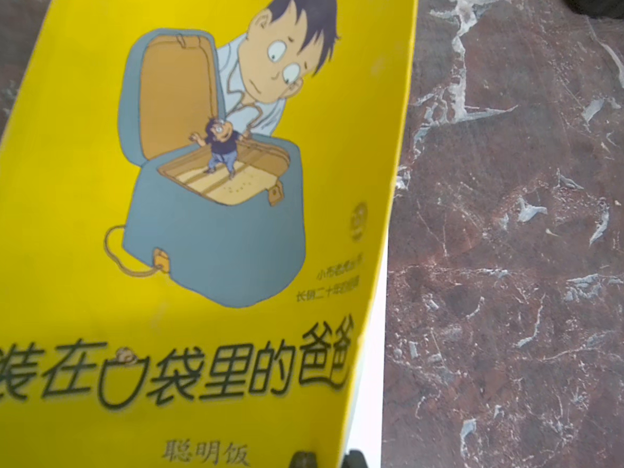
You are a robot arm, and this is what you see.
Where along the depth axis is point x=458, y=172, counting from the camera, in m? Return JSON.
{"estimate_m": 0.197}
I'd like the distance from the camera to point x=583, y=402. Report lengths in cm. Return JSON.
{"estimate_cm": 18.1}
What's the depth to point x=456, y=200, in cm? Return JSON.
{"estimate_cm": 19.1}
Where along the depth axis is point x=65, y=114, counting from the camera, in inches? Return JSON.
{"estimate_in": 5.0}
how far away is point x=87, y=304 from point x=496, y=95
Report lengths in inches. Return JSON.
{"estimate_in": 9.5}
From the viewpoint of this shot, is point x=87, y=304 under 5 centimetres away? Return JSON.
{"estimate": false}
